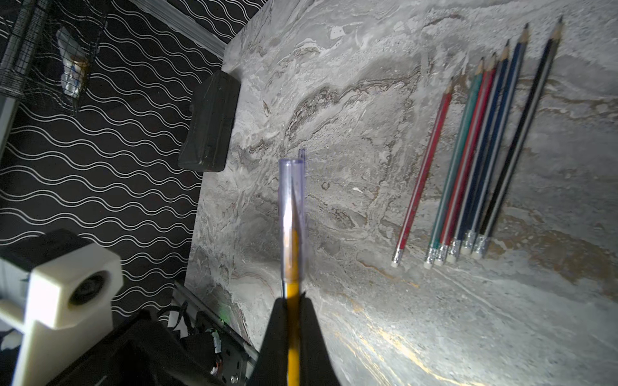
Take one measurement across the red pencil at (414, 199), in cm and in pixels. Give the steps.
True span ≈ 18.2 cm
Opposite edges: (394, 266), (452, 80)
Span in pixels = √((452 − 394)² + (266 − 80)²) = 195 px
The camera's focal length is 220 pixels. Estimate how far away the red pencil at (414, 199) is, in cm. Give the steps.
Depth = focal length × true span / span in pixels = 220 × 18.2 / 195 = 20.5 cm
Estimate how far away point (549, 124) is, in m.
0.163
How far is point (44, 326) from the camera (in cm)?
11.6
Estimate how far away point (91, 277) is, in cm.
12.3
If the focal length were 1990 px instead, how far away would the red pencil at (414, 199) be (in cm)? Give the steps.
Depth = focal length × true span / span in pixels = 1990 × 18.2 / 195 = 185.7 cm
